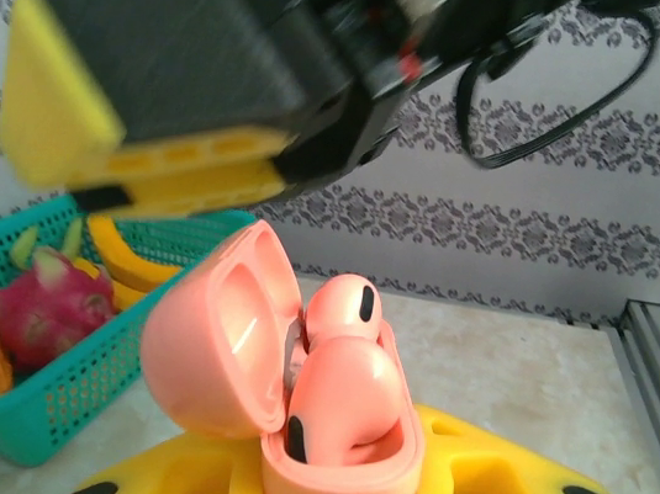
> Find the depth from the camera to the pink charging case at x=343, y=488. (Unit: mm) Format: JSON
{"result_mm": 55}
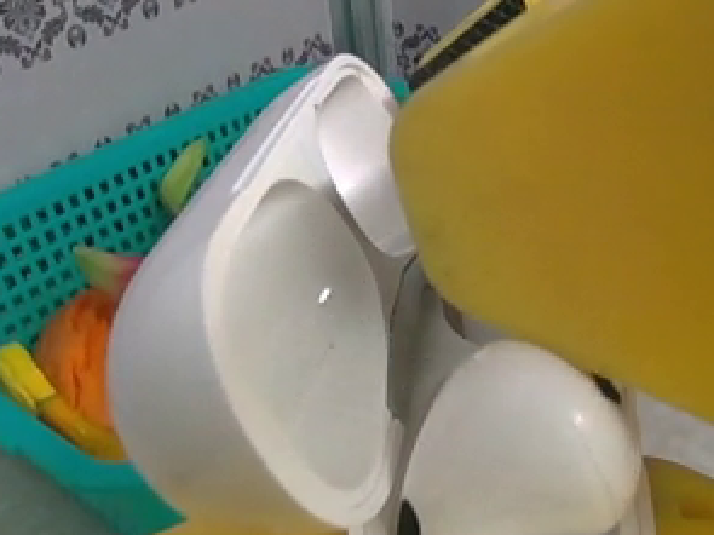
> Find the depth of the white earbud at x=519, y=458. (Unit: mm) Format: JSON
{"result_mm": 62}
